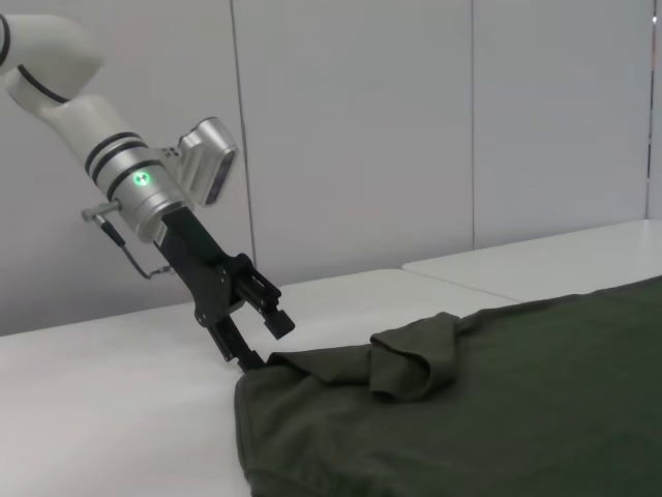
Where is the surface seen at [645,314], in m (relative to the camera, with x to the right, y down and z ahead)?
(0.326, 0.068, 0.669)

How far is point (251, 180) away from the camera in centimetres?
91.4

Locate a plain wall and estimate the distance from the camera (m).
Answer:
(413, 123), 1.016 m

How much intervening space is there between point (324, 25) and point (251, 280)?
1.713ft

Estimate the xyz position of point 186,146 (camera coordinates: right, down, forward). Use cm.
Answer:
(-14.4, -9.8, 59.8)

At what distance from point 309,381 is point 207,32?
1.791 feet

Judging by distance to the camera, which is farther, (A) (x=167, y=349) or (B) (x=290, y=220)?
(B) (x=290, y=220)

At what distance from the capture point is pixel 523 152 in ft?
3.684

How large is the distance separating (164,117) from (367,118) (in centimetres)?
31.0

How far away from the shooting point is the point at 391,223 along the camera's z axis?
103.0cm

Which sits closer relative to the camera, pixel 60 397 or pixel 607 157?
pixel 60 397

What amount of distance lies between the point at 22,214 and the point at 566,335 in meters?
0.650

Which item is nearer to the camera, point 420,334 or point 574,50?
point 420,334

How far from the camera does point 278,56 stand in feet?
2.952

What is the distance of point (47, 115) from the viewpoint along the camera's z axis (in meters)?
0.576

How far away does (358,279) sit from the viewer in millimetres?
927

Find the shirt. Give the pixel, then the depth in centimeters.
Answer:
[495,393], 48.4 centimeters

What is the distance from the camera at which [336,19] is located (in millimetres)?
929

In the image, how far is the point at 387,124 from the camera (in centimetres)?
99.5
